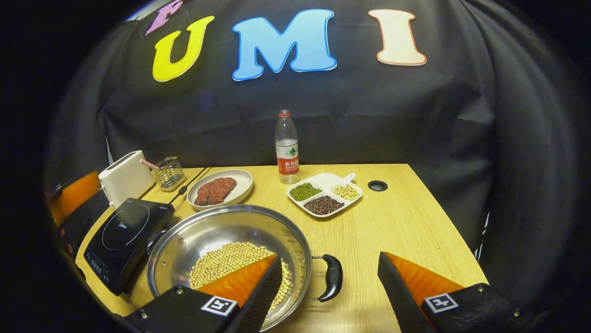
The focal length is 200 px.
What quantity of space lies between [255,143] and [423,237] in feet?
1.919

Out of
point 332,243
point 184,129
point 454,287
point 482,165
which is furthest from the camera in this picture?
point 184,129

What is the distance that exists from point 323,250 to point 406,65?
1.979 ft

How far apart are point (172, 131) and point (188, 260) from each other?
62.7cm

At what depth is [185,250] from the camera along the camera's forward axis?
10.93 inches

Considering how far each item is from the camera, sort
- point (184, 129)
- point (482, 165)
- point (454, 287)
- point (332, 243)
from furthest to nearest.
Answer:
point (184, 129) → point (482, 165) → point (332, 243) → point (454, 287)

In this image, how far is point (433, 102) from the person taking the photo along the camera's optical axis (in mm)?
440

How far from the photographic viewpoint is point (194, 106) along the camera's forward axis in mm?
616

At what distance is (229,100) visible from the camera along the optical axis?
1.961 feet

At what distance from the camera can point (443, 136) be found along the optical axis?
463 millimetres

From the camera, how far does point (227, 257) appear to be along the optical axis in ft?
0.933

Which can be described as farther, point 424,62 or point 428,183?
point 428,183

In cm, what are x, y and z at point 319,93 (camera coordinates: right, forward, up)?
(6.6, 53.8, 25.3)

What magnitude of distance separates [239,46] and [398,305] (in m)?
0.759

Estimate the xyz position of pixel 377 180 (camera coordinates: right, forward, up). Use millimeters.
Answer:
(225, 485, -43)

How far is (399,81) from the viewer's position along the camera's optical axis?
45.8 cm

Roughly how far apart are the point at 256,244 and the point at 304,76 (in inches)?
20.58

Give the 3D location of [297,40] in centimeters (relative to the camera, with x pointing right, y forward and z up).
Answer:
(-1.4, 47.8, 45.1)

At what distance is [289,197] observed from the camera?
473 millimetres

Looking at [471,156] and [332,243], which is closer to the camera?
[332,243]

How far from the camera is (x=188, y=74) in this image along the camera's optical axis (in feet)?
1.828

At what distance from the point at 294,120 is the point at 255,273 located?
21.24 inches

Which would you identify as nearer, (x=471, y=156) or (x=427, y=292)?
(x=427, y=292)
